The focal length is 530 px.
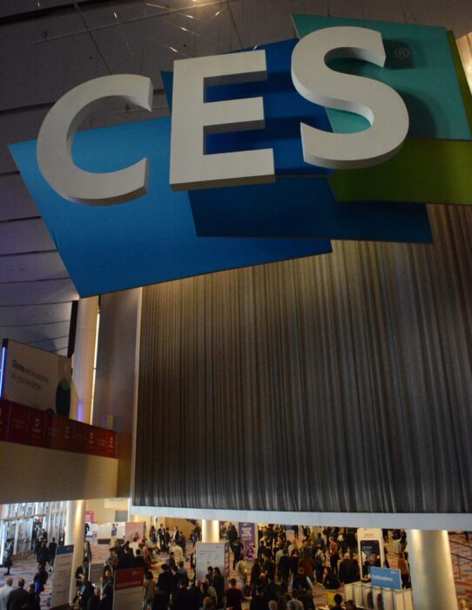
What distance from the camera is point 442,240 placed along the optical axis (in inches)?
310

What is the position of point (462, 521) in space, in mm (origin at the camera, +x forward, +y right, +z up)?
(6617, 2823, -2693)

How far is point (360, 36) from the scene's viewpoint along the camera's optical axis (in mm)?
3691

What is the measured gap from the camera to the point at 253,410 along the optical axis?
9.80 m

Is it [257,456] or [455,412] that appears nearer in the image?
[455,412]

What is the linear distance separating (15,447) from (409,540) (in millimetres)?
5961

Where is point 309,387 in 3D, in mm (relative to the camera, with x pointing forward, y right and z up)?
(9008, 1246, -1394)

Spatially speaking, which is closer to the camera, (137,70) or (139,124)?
(139,124)

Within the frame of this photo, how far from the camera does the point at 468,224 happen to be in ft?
25.2

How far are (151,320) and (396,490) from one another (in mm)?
7008

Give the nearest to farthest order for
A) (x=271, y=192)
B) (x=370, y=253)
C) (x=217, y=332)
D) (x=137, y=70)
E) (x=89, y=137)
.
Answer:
(x=271, y=192), (x=89, y=137), (x=137, y=70), (x=370, y=253), (x=217, y=332)

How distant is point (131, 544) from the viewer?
16.1 m

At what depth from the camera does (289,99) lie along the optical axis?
4.25 metres

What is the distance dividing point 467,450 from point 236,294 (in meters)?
5.31

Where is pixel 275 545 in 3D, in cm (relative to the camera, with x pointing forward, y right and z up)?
(1494, 111, -674)

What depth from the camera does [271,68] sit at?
445cm

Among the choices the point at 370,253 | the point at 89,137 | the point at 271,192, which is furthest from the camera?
the point at 370,253

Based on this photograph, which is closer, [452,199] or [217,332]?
[452,199]

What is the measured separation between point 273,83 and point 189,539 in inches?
829

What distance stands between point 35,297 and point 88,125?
382 inches

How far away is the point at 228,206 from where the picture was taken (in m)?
4.95

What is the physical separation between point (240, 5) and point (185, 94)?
3.54m

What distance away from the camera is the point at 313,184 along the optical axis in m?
4.96
